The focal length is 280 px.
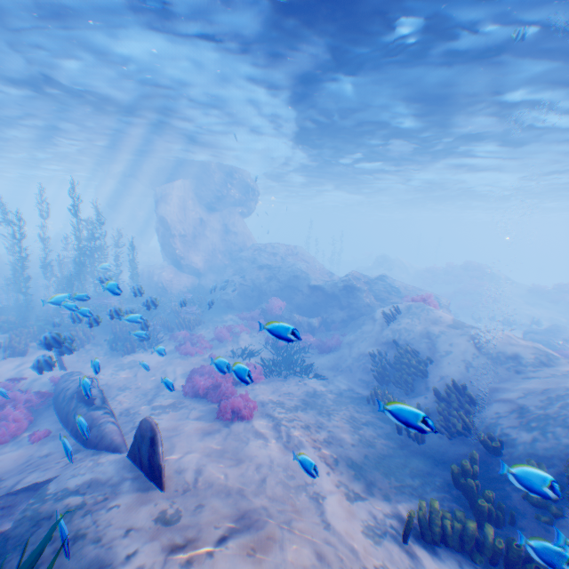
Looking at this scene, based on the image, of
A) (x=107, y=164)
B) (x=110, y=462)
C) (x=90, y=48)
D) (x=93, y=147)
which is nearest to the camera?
(x=110, y=462)

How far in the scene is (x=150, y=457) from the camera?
4988 millimetres

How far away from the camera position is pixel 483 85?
11516mm

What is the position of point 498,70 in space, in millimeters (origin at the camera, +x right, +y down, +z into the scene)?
(7874, -7874, 10477)

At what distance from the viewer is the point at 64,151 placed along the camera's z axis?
25766mm

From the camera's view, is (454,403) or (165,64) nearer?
(454,403)

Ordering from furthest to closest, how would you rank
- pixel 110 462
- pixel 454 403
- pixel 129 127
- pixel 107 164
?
pixel 107 164 > pixel 129 127 > pixel 454 403 > pixel 110 462

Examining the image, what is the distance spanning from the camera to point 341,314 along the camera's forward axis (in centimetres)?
1791

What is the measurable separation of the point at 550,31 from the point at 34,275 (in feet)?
122

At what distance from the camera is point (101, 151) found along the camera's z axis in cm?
2505

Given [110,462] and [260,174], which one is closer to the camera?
[110,462]

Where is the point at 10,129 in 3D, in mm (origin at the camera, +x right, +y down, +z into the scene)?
(-19598, -11085, 20328)

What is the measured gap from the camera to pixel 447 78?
36.6 feet

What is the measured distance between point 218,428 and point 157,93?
1507 centimetres

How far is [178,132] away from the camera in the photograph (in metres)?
19.0

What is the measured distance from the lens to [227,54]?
1042 cm

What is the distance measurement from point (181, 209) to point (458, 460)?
79.7ft

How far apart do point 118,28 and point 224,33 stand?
11.5 feet

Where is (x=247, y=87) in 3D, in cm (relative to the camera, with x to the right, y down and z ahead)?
(-165, -878, 1269)

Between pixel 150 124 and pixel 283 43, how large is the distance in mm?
11780

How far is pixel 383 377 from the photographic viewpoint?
11.6m

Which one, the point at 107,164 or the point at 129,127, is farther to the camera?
the point at 107,164

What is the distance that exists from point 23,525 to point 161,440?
83.9 inches
